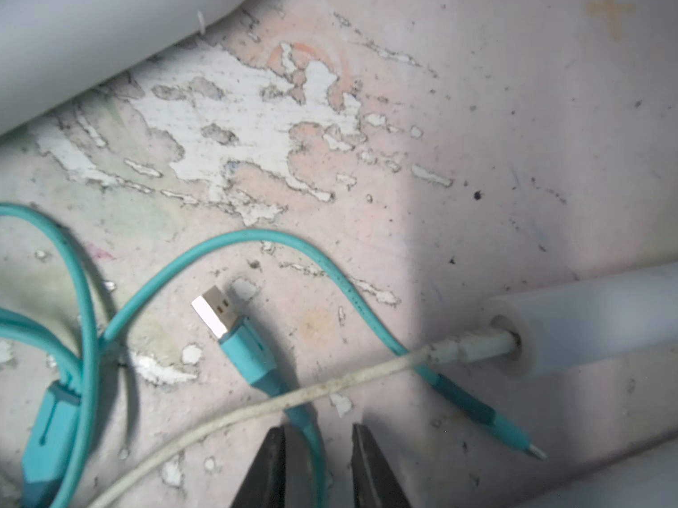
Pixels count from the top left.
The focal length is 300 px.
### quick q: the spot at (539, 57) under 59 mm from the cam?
no

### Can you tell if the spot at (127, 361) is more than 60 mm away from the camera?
yes

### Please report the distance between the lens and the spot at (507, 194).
123 mm

